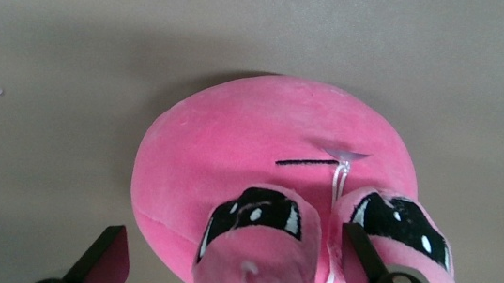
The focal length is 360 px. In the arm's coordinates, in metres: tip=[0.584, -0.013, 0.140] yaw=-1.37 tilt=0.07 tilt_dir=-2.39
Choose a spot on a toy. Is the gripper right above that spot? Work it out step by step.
Toy: pixel (253, 170)
Going straight down, the gripper lands at: (235, 230)
Error right in the image ≈ 0.009 m
Error up in the image ≈ 0.021 m
Image right, in the arm's axes = (cos(yaw), sin(yaw)) = (cos(-1.37), sin(-1.37)) = (0.199, -0.980)
Image up, in the arm's axes = (-sin(yaw), cos(yaw)) = (0.980, 0.199)
Move = error right × image right + error up × image up = 0.009 × (0.199, -0.980) + 0.021 × (0.980, 0.199) = (0.022, -0.005) m
Goal = tip + move = (0.584, -0.013) + (0.022, -0.005) = (0.606, -0.018) m
Length of the move = √(0.022² + (-0.005)²) = 0.023 m
Lined up (within 0.02 m)? 0.023 ≥ 0.02, so no
